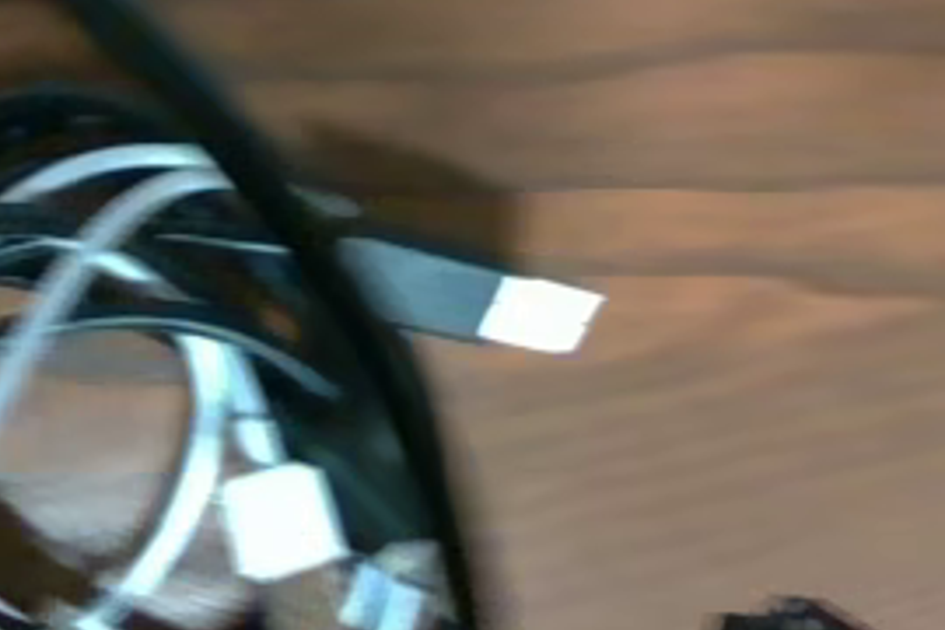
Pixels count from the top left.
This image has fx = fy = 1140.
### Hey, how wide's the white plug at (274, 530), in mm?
about 15 mm

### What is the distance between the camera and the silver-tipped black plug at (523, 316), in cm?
about 19.0 cm

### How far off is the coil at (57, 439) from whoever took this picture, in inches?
about 6.9 in

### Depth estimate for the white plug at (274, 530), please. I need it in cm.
about 16.2 cm

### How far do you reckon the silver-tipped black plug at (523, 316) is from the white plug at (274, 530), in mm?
about 57 mm

